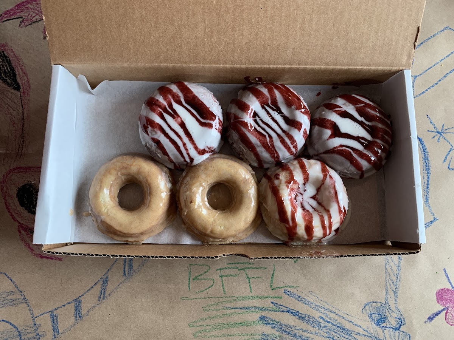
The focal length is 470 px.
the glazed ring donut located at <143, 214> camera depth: 17.5 inches.
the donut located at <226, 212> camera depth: 17.9 inches.
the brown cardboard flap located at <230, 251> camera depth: 17.1 inches.
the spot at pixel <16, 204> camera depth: 18.8 inches.
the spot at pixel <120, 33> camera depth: 16.7 inches.
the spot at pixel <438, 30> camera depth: 20.4 inches.
